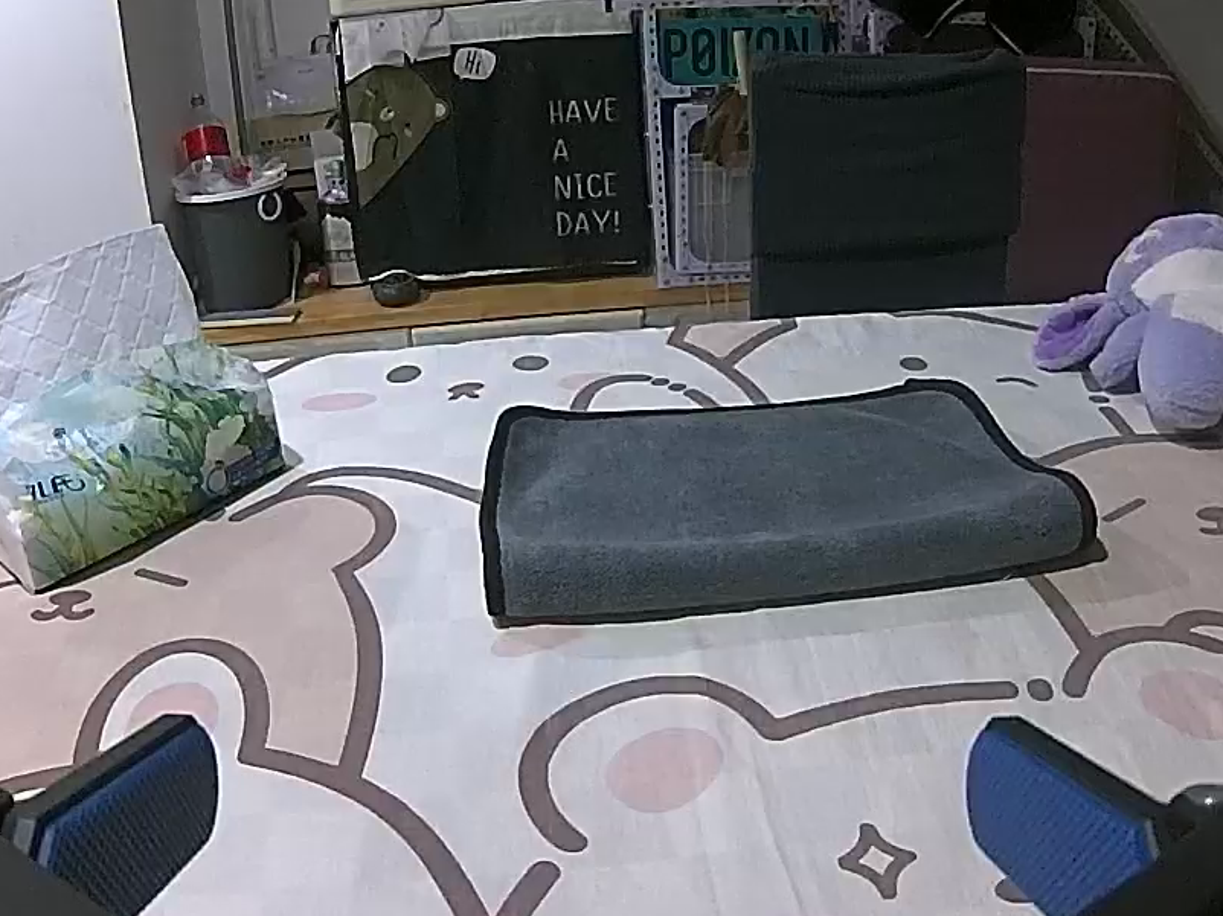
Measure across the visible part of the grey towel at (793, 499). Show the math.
True size ≈ 29.9 cm
Edges: (479, 521), (1079, 480)
Size in the image = √((1079 − 479)² + (521 − 480)²) = 601 px
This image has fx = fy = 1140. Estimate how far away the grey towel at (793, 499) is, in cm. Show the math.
Distance from the camera = focal length × true size / size in the image = 1140 × 29.9 / 601 = 56.7 cm
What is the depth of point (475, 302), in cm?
233.2
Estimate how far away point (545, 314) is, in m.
2.30
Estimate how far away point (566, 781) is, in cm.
42.2
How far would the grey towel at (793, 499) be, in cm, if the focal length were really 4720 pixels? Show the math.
Distance from the camera = focal length × true size / size in the image = 4720 × 29.9 / 601 = 234.8 cm
